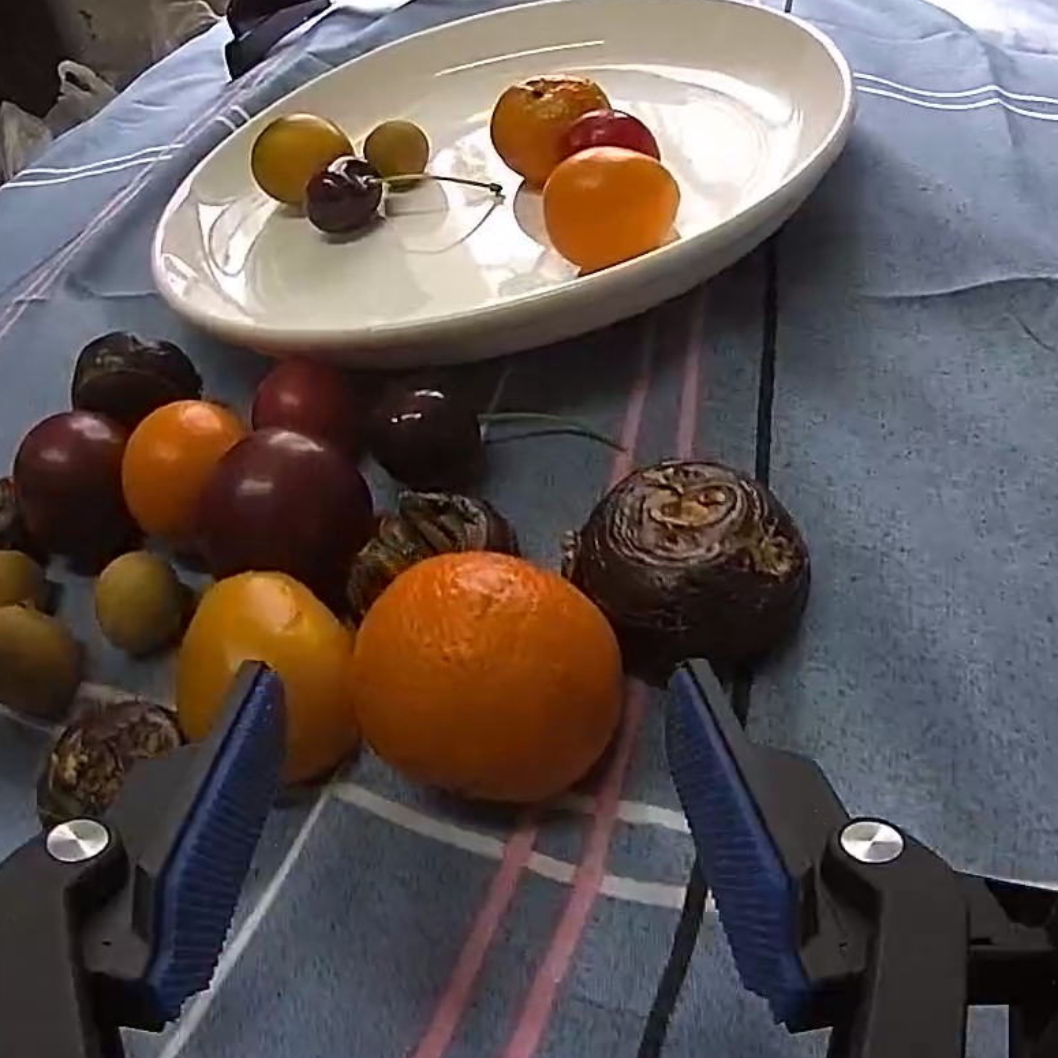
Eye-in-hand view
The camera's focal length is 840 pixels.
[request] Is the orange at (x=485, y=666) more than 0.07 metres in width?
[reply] No.
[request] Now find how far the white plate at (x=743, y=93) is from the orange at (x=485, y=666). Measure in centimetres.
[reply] 25.5
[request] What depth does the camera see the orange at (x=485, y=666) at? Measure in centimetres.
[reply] 12.1
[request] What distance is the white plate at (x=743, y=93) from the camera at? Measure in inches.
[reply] 11.2
